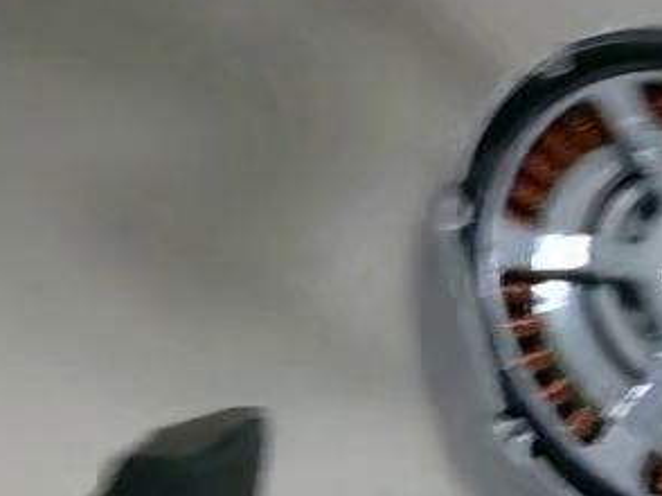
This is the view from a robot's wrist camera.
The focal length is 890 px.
### Say whether the spot at (370, 332) is located less than 30 cm from the camera that shot this. Answer yes or no.
Yes.

### Say whether the spot at (278, 348) is located less than 21 cm from the camera that shot this. Answer yes or no.
Yes.

### Say whether the spot at (615, 109) is located less than 10 cm from the camera that shot this. Answer yes or no.
No.

### Say whether the spot at (449, 443) is located less than 29 cm from the camera that shot this. Answer yes or no.
Yes.

### Say whether the spot at (392, 41) is located less than 8 cm from the camera that shot this. Answer yes or no.
No.

### Say whether the spot at (618, 201) is located less than 30 cm from the camera that shot this. Answer yes or no.
Yes.

### the camera and the spot at (629, 192) less than 11 cm apart? Answer yes or no.
No.

